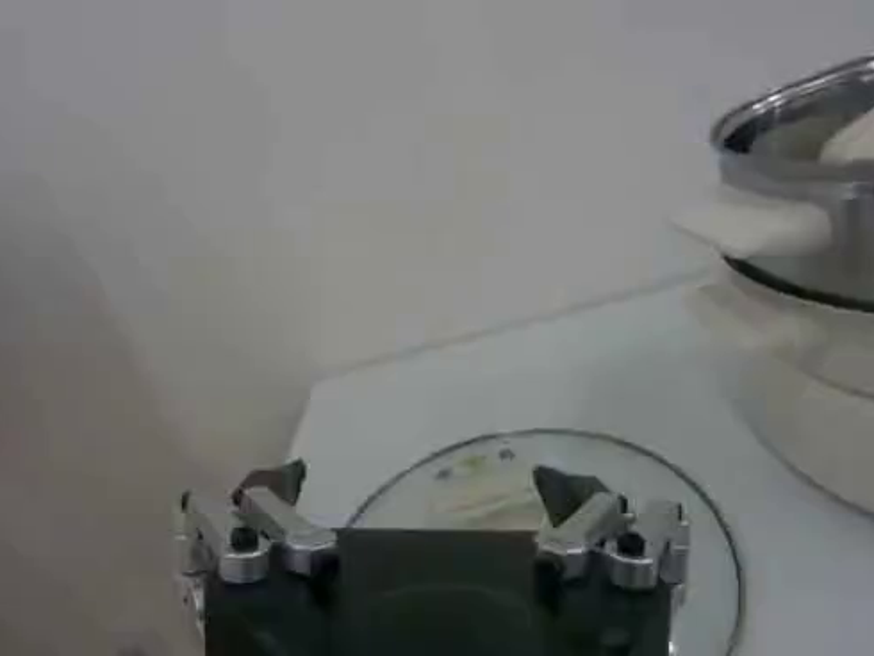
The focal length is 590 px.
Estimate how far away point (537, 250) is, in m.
0.676
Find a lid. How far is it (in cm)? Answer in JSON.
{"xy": [464, 489], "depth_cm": 46.7}
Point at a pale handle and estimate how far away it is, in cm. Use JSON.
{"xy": [746, 223], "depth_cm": 30.1}
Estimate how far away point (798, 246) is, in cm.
28.6
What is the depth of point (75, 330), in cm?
77.7
